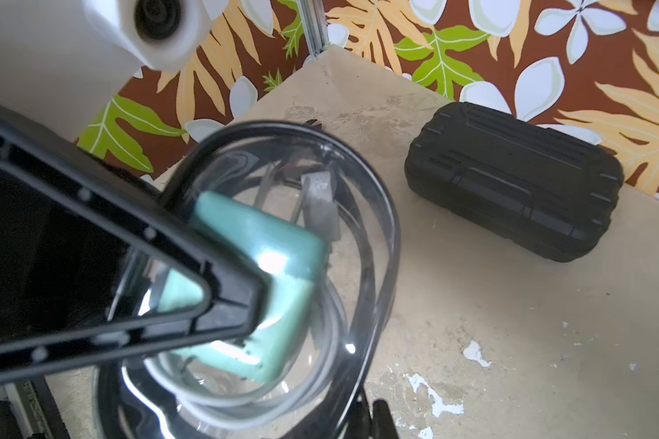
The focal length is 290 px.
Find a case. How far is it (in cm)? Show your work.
Position in the image: (516, 176)
Opposite edges: (492, 231), (533, 125)
Apparent span = sqrt((533 - 492)^2 + (231 - 125)^2) = 114 px
Actual span ≈ 14.1 cm
Distance = focal length * actual span / apparent span = 290 * 14.1 / 114 = 35.9 cm
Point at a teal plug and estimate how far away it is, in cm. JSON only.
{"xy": [274, 245], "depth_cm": 8.4}
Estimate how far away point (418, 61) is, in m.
0.530
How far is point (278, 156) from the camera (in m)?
0.088
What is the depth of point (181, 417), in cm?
8.4
